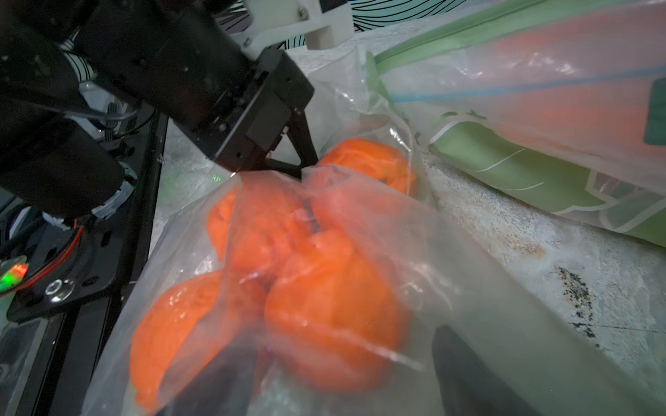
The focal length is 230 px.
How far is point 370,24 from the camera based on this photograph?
497mm

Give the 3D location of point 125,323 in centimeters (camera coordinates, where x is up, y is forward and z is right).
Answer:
(-7.3, 15.6, -14.3)

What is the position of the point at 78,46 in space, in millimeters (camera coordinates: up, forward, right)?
(61, 96, -107)

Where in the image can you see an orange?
(335,306)

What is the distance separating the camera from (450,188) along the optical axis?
0.21 m

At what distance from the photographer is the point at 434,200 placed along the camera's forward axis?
0.662ft

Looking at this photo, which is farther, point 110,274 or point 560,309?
point 110,274

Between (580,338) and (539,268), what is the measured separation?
4.2 centimetres

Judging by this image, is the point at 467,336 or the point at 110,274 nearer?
the point at 467,336

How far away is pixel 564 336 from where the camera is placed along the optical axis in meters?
0.14

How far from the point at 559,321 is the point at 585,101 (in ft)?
0.39

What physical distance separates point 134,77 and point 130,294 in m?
0.14

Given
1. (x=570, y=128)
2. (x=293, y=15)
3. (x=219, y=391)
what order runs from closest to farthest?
(x=219, y=391), (x=570, y=128), (x=293, y=15)

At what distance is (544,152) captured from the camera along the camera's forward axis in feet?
0.45

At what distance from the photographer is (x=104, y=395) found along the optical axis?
132 mm

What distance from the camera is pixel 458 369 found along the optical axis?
0.07 m

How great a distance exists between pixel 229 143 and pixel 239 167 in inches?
0.59

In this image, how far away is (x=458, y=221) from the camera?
0.19 metres
